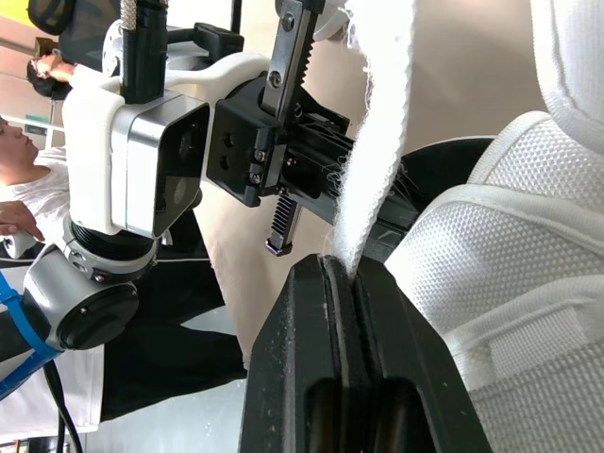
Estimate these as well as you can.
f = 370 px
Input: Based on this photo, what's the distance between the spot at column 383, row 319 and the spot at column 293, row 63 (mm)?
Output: 107
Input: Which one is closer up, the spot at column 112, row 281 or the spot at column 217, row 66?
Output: spot at column 217, row 66
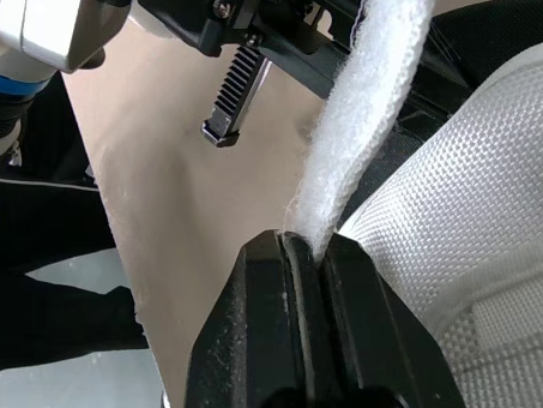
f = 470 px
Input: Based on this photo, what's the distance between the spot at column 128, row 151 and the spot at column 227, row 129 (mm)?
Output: 135
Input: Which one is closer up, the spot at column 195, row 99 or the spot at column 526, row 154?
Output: spot at column 526, row 154
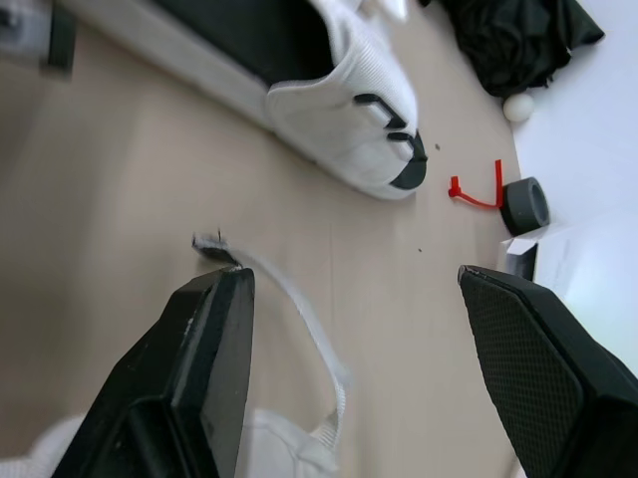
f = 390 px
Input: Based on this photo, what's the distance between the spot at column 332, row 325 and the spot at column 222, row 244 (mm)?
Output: 72
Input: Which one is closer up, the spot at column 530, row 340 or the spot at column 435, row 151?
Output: spot at column 530, row 340
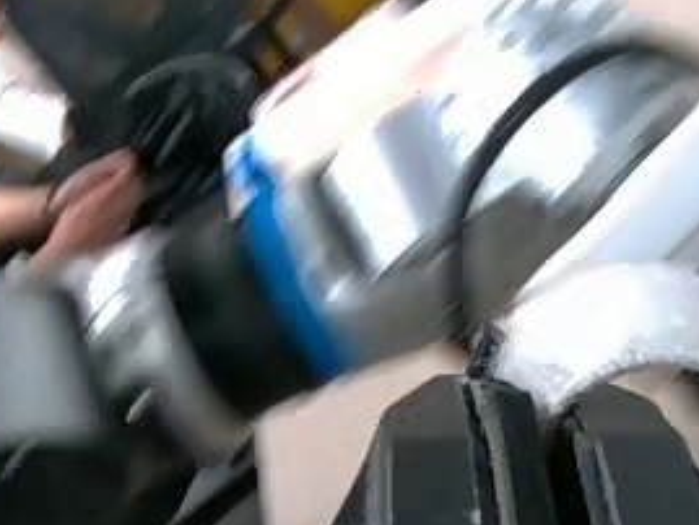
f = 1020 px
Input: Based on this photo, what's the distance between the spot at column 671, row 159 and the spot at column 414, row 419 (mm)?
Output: 86
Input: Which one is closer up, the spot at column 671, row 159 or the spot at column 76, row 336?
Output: spot at column 671, row 159
